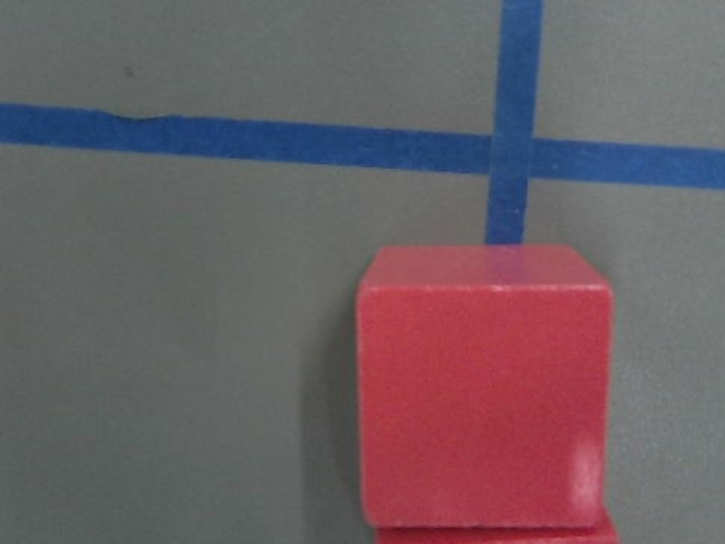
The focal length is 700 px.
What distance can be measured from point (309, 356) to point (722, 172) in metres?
0.12

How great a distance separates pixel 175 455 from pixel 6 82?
108 millimetres

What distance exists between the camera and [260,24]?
17.3 cm

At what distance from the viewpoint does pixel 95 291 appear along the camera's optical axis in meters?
0.19

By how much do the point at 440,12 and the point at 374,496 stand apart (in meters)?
0.11

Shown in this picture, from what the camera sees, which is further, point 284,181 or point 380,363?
point 284,181

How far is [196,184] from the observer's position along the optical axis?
0.18 meters

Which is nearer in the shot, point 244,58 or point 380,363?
point 380,363

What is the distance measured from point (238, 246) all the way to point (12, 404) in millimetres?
80

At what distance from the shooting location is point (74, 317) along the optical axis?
0.635ft

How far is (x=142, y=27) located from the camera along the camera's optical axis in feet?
0.58

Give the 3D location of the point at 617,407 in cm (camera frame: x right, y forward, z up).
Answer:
(6.9, 18.4, -3.7)

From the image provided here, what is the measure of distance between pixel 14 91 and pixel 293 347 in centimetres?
9.6

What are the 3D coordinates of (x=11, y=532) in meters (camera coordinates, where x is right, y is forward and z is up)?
(-0.102, 0.209, -0.076)

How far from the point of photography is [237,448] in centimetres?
19.7

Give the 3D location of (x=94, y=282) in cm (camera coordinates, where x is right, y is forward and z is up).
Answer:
(-7.1, 19.1, -0.3)

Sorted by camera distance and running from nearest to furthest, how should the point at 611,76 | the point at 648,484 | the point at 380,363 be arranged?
the point at 380,363
the point at 611,76
the point at 648,484

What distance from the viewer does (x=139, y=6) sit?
0.575ft

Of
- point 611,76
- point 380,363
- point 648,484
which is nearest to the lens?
point 380,363

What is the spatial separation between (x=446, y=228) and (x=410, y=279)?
0.04 metres

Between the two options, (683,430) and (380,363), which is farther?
(683,430)

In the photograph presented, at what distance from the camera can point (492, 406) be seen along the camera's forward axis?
13.4 centimetres

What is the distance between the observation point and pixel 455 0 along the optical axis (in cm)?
16.8
